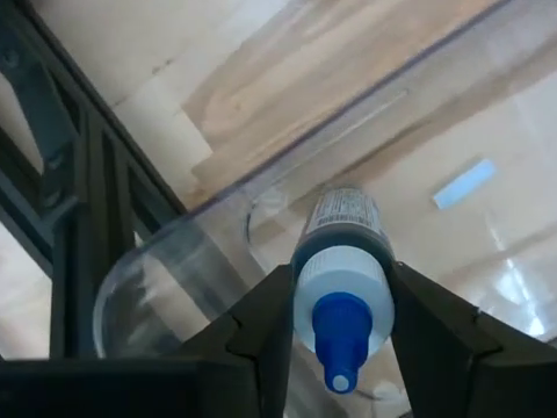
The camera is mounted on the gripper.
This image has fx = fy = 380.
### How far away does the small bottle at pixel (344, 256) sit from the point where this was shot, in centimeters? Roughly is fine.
10 centimeters

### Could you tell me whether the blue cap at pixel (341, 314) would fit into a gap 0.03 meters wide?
yes

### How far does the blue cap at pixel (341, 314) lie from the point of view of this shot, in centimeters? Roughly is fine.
9 centimeters

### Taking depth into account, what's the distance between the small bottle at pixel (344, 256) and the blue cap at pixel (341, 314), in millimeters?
17 millimeters

